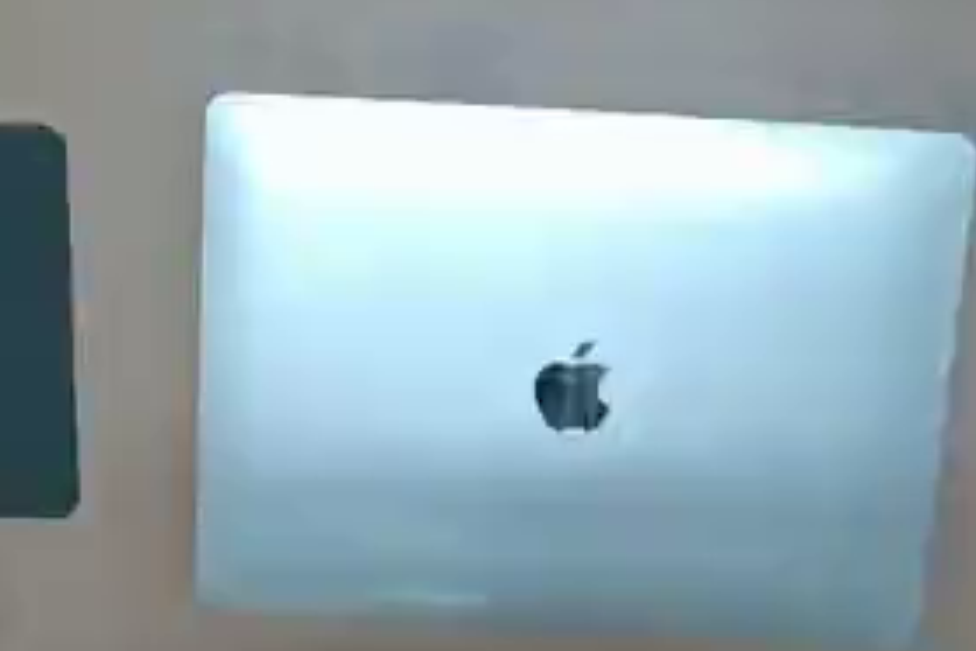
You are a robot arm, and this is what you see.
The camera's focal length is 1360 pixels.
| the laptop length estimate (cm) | 30.5 |
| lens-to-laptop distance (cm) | 55.3 |
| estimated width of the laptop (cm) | 21.2 |
